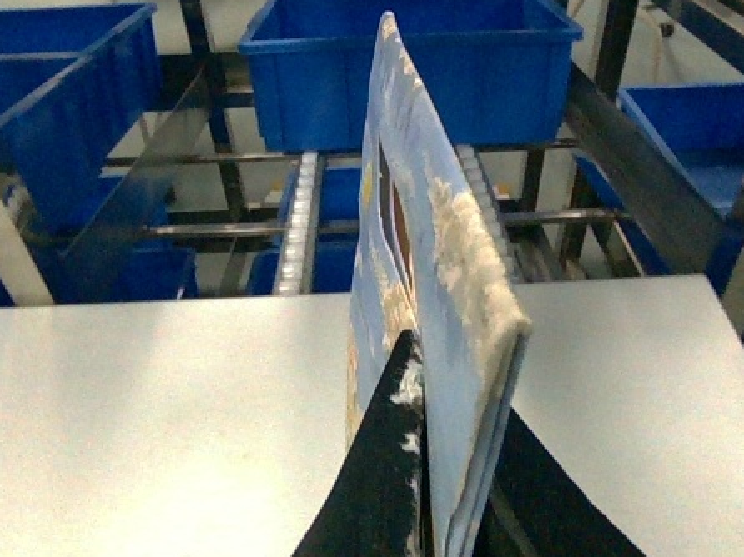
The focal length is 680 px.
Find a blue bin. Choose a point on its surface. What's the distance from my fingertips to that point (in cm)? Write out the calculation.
Where the fingertips would meet: pixel (422, 357), depth ~ 10.0 cm
Blue bin: pixel (516, 97), depth ~ 96.7 cm
Forward = object depth - fingertip depth = 96.7 - 10.0 = 86.7 cm
Right of the fingertips ~ 21.0 cm
Down from the fingertips ~ -17.8 cm
Straight-line distance = sqrt(forward**2 + right**2 + down**2) = sqrt(86.7**2 + 21.0**2 + (-17.8)**2) = 91.0 cm
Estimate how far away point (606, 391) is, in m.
0.552
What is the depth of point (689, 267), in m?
0.693
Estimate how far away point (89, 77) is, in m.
0.908
